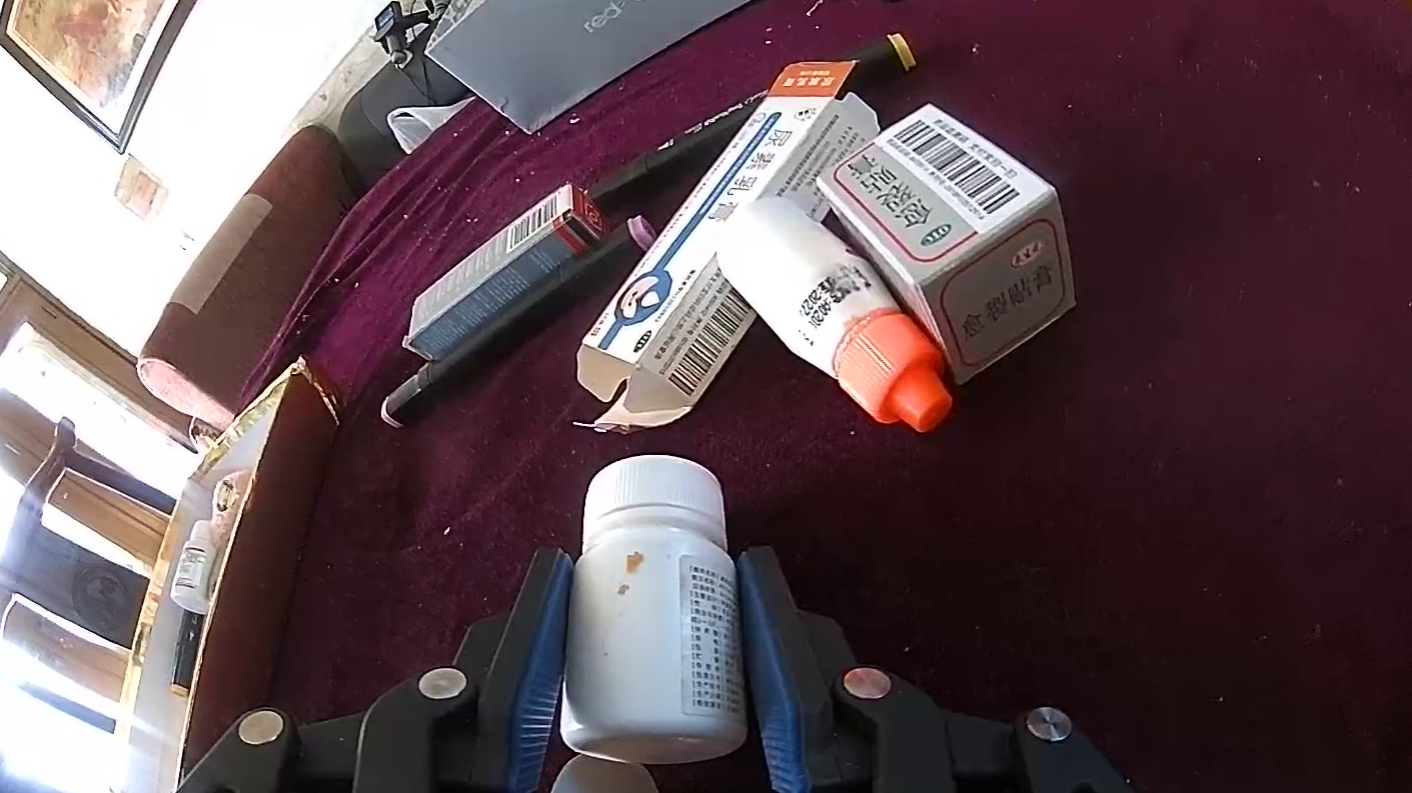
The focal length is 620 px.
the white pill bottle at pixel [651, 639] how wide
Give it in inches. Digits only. 1.1
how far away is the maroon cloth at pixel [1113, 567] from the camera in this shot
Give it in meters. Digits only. 0.082
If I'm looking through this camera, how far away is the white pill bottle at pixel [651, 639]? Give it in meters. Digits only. 0.096
